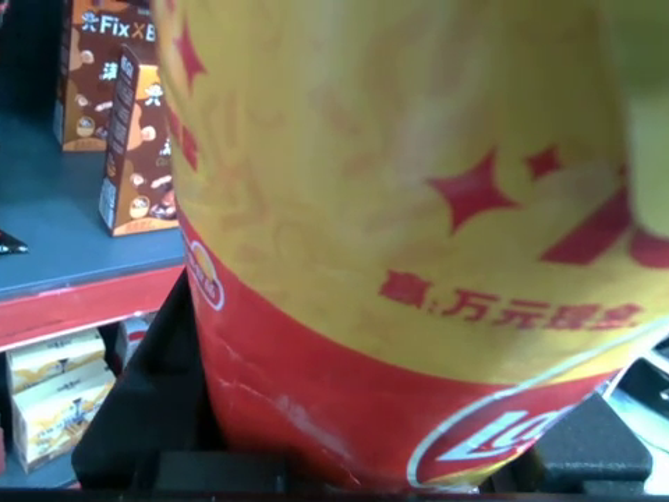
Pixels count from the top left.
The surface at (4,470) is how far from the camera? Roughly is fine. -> Approximately 21 inches.
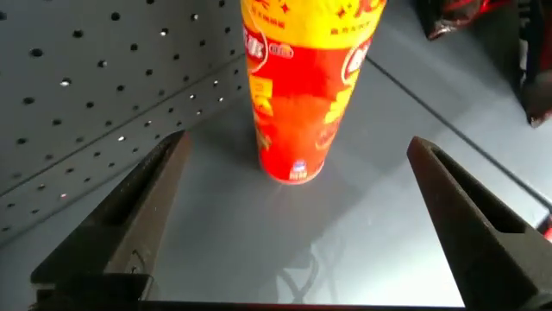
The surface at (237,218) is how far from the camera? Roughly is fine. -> Approximately 10 inches.
